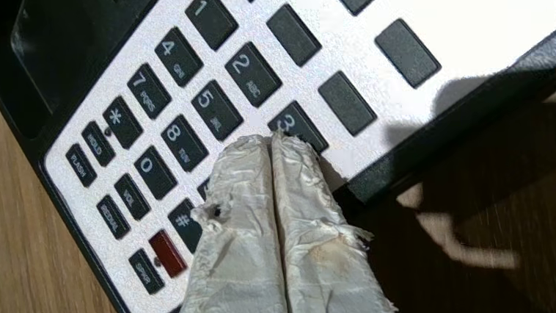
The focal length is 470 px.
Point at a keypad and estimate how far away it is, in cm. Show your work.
Location: (217, 112)
Edge pixels: (201, 89), (231, 132)
Size in the image = √((231 − 201)² + (132 − 89)²) = 52 px
Real size ≈ 1.5 cm
Depth = focal length × real size ÷ size in the image = 470 × 1.5 ÷ 52 = 13.6 cm
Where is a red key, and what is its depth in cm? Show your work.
Location: (162, 246)
Edge pixels: (155, 234), (179, 273)
Size in the image = √((179 − 155)² + (273 − 234)²) = 46 px
Real size ≈ 1.5 cm
Depth = focal length × real size ÷ size in the image = 470 × 1.5 ÷ 46 = 15.3 cm
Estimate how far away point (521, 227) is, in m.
0.12
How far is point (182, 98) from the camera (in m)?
0.14
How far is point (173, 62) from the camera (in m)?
0.14
